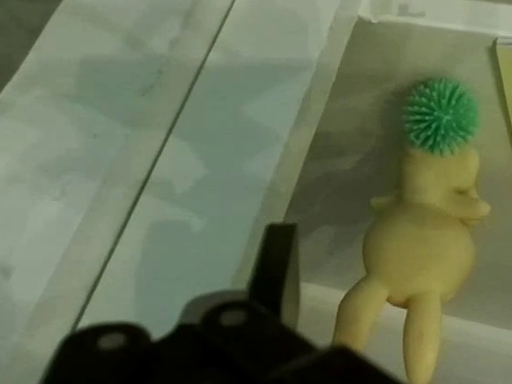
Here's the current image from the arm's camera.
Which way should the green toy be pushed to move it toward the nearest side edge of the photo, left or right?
Right
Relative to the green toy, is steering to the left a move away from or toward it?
Away from
